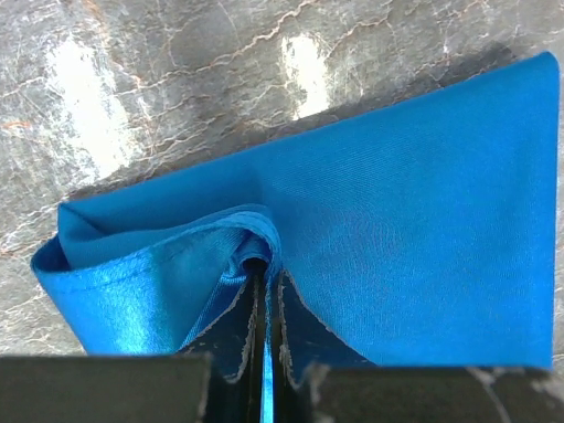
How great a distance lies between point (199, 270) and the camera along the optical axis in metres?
0.128

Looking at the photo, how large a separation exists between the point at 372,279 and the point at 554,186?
0.071 metres

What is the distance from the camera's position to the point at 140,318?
0.415 ft

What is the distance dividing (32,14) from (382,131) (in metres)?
0.100

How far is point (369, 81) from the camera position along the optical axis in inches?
5.19

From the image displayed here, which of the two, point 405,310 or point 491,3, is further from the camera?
point 405,310

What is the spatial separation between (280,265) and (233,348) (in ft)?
0.183

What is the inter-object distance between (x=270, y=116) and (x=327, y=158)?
2.1 centimetres

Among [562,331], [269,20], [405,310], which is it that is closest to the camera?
[269,20]

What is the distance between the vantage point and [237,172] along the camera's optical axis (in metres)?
0.132

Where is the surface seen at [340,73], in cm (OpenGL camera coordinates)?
(1.7, 4.1, -12.9)

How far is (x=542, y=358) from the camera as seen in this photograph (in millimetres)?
191

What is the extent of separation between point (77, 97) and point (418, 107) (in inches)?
3.89

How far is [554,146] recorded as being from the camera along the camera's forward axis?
0.470 feet

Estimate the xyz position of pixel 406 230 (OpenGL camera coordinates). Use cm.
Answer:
(4.3, -0.7, -15.1)

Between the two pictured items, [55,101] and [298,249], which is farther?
[298,249]

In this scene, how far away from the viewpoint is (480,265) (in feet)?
0.532

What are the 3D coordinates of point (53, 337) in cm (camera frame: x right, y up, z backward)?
(-8.4, -4.6, -15.4)

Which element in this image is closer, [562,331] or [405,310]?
[405,310]

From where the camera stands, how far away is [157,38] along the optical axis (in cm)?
11.7

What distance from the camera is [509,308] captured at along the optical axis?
174mm

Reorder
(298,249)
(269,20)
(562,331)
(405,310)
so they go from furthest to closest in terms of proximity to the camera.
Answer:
(562,331)
(405,310)
(298,249)
(269,20)

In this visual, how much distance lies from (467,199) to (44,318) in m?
0.154
